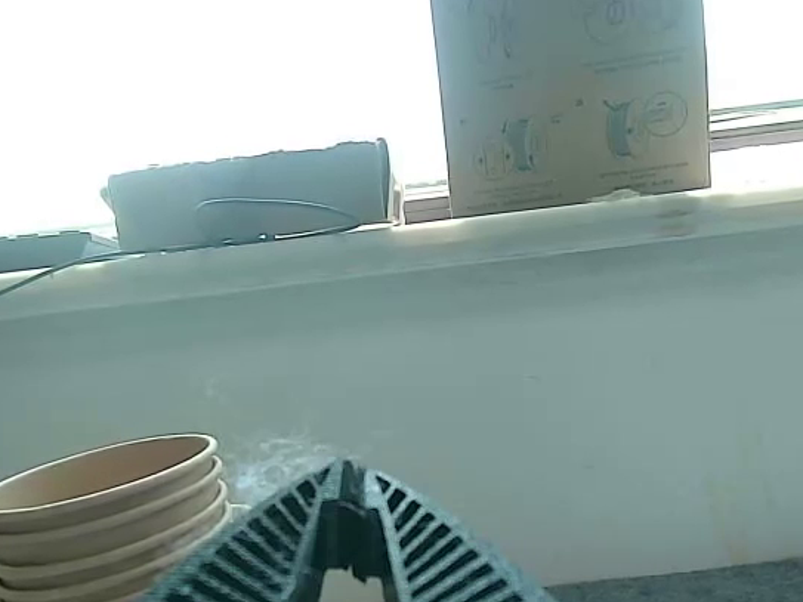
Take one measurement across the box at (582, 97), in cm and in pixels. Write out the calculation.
Actual size ≈ 18.0 cm
Edges: (443, 106), (707, 89)
Size in the image = √((707 − 443)² + (106 − 89)²) = 265 px
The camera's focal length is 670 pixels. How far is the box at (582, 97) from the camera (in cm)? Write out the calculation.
Distance = focal length × actual size ÷ size in the image = 670 × 18.0 ÷ 265 = 45.5 cm
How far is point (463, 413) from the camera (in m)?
0.476
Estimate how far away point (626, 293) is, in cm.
46.4
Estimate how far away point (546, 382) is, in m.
0.473
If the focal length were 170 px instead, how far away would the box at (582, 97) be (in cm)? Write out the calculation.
Distance = focal length × actual size ÷ size in the image = 170 × 18.0 ÷ 265 = 11.5 cm
